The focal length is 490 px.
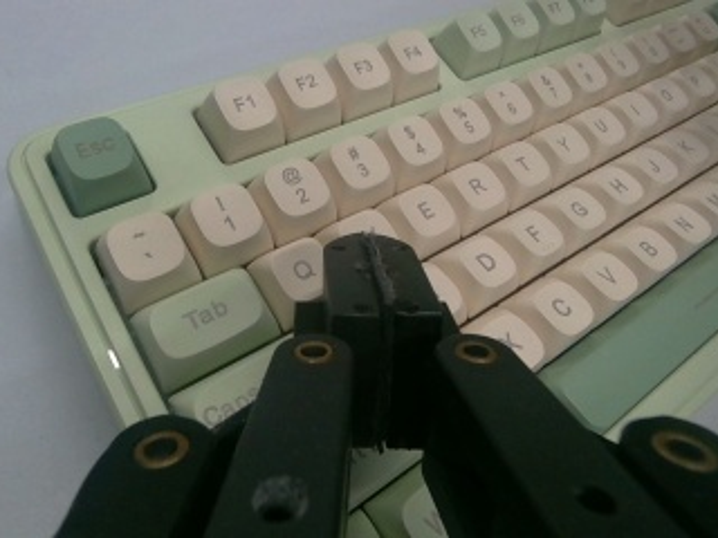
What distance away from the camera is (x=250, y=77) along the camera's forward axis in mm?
127

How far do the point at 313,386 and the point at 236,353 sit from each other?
0.04 metres

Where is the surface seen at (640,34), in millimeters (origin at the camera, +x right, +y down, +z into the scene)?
(102, -86, 187)

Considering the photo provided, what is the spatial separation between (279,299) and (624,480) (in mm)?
73

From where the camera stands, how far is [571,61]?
0.17 metres

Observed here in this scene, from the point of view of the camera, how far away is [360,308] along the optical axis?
3.06 inches

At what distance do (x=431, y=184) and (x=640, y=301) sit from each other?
0.07m

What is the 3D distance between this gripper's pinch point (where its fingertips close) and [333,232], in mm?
14

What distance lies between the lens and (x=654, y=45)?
0.614ft

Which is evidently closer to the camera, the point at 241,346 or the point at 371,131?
the point at 241,346

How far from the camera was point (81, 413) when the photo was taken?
0.11 m

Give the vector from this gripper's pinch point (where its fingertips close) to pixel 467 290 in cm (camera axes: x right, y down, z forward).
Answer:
(2.6, 0.3, 0.8)

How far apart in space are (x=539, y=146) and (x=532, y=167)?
0.01 meters

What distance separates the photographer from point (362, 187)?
0.12 m

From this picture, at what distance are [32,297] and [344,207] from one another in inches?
3.40

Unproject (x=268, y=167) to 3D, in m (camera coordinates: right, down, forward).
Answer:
(-0.024, -0.027, 0.125)

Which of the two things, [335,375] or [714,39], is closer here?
[335,375]

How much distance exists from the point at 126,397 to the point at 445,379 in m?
0.06

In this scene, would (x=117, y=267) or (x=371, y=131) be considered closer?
(x=117, y=267)

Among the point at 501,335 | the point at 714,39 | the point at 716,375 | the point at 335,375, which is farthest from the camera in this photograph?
the point at 714,39

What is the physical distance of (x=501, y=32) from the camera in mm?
167

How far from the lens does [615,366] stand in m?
0.12

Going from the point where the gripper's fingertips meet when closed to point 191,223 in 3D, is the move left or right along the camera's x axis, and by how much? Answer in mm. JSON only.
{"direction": "left", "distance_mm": 37}

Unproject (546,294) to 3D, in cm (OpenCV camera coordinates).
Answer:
(4.6, 0.6, 12.5)

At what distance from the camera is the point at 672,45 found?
0.628 feet

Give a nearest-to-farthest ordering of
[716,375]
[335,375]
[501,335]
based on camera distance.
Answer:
[335,375] → [501,335] → [716,375]

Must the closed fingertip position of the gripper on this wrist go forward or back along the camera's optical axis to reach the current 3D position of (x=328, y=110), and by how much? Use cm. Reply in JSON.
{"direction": "forward", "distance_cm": 2.0}
